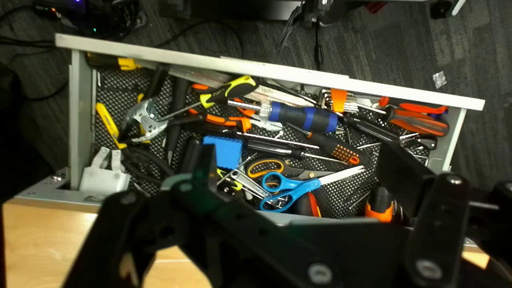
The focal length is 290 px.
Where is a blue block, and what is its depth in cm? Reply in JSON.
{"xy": [226, 152], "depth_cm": 51.8}
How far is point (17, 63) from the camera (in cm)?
120.8
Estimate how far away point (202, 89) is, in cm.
50.3
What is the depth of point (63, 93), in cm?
124.3
